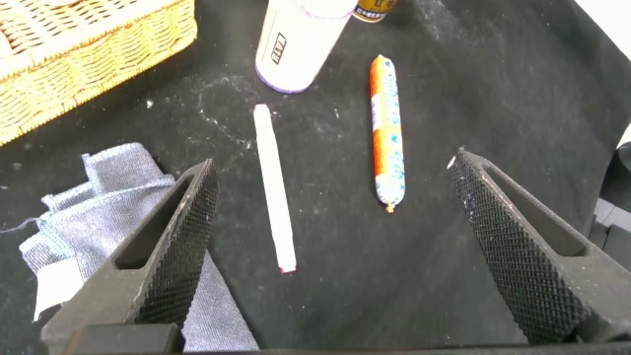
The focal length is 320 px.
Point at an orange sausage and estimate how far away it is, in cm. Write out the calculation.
Location: (386, 128)
Edge pixels: (372, 134), (401, 133)
Apparent size = sqrt((401 - 372)^2 + (134 - 133)^2) = 29 px
True size: about 2.9 cm
Distance = focal length * true size / apparent size = 320 * 2.9 / 29 = 32.0 cm
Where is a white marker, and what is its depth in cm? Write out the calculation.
Location: (271, 187)
Edge pixels: (260, 104), (288, 272)
Apparent size = sqrt((288 - 260)^2 + (272 - 104)^2) = 170 px
True size: about 15.7 cm
Distance = focal length * true size / apparent size = 320 * 15.7 / 170 = 29.6 cm
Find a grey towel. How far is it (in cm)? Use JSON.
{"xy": [99, 218], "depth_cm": 20.9}
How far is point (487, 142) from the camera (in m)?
0.395
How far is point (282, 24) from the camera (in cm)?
25.4
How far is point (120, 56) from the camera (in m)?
0.249
